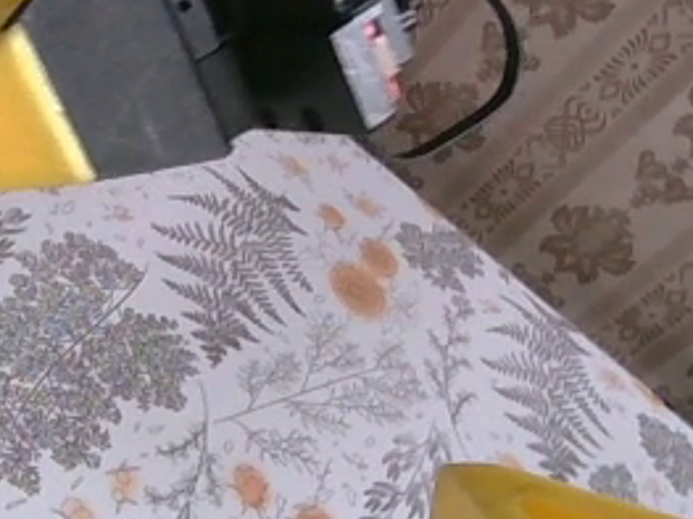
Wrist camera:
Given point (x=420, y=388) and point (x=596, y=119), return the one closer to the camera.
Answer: Point (x=420, y=388)
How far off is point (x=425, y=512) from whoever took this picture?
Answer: Around 556 mm
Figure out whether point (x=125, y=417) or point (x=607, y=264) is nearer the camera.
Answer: Point (x=125, y=417)
